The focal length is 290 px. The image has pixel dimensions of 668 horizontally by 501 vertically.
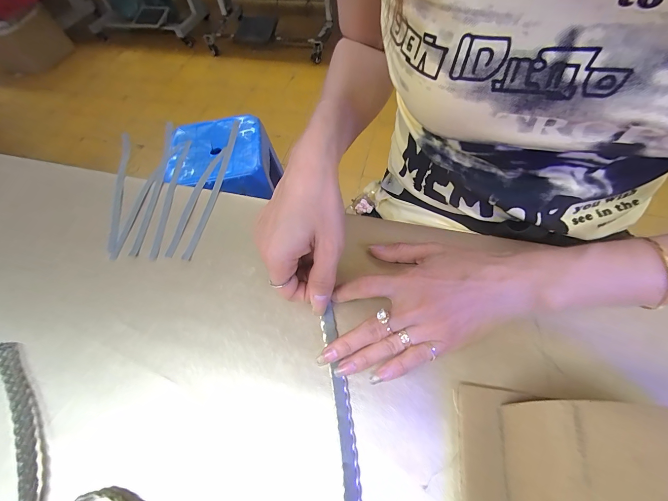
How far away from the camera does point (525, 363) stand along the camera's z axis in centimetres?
22.3

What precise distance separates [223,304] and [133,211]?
16.3 centimetres

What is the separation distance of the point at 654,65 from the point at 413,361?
20.5cm

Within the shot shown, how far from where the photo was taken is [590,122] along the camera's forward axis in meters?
0.158

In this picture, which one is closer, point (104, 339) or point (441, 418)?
point (441, 418)

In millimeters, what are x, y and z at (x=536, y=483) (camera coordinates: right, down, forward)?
(109, 126, 156)

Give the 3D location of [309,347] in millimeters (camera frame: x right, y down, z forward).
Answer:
(-20, 81, 241)

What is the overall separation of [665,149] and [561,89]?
6.9 cm

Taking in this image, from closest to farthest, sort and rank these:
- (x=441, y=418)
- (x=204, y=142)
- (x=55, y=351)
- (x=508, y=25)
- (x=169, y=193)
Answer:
(x=508, y=25) → (x=441, y=418) → (x=55, y=351) → (x=169, y=193) → (x=204, y=142)

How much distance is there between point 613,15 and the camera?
0.425 ft

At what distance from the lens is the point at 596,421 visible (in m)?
0.140

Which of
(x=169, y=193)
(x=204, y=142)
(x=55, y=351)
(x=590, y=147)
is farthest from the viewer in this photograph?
(x=204, y=142)

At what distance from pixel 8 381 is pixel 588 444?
1.293ft

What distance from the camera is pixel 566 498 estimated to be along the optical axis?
0.141m

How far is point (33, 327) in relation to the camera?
263 millimetres

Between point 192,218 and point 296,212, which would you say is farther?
point 192,218

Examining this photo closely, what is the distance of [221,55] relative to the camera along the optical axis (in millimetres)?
1927

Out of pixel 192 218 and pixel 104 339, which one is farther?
pixel 192 218

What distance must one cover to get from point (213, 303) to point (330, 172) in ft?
0.529

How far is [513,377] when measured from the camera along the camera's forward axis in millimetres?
219

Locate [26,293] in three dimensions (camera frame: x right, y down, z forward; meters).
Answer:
(-0.295, 0.041, 0.278)

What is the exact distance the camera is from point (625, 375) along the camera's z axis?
0.707 feet

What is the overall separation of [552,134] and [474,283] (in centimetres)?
10.5
